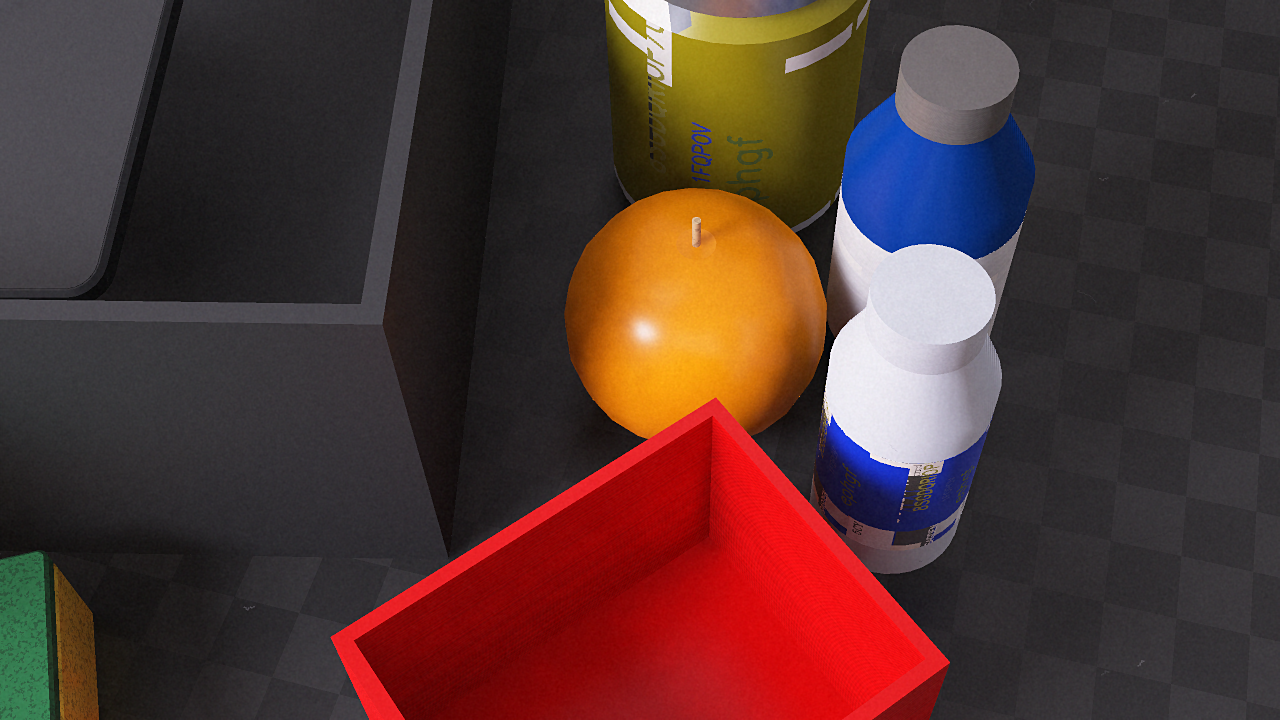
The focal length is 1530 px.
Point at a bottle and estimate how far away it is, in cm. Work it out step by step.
Position in the image: (907, 408)
Endpoints: (826, 384), (987, 432)
Apparent span = √((987 - 826)² + (432 - 384)²) = 168 px
Real span ≈ 4.3 cm
Distance from the camera = focal length × real span / apparent span = 1530 × 4.3 / 168 = 39.2 cm
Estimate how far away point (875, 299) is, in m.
0.367
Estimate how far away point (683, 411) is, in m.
0.426
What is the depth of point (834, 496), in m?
0.424
